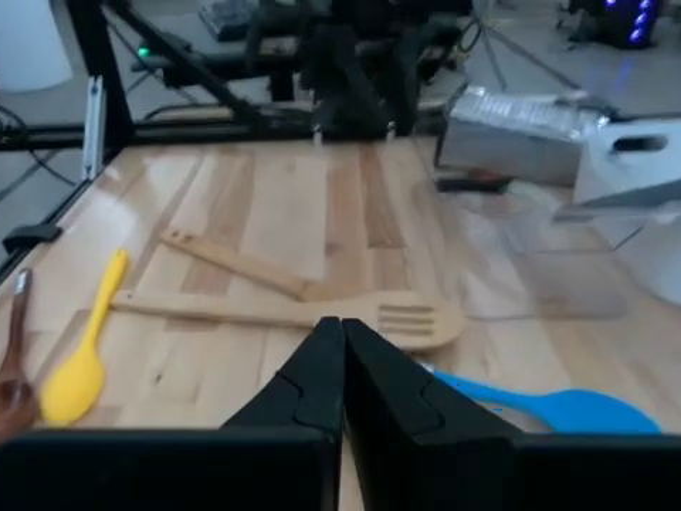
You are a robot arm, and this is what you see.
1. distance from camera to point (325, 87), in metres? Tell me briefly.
The camera is 0.370 m from point (325, 87).
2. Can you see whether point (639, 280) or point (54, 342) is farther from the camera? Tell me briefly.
Farther: point (639, 280)
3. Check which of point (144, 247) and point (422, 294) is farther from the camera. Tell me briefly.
Point (144, 247), by depth.
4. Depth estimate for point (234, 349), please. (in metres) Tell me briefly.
Depth: 0.358 m.
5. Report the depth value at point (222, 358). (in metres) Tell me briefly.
Approximately 0.351 m.
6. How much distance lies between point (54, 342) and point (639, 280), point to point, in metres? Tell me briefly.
It comes to 0.503 m.
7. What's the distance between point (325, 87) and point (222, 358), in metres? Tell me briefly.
approx 0.230 m
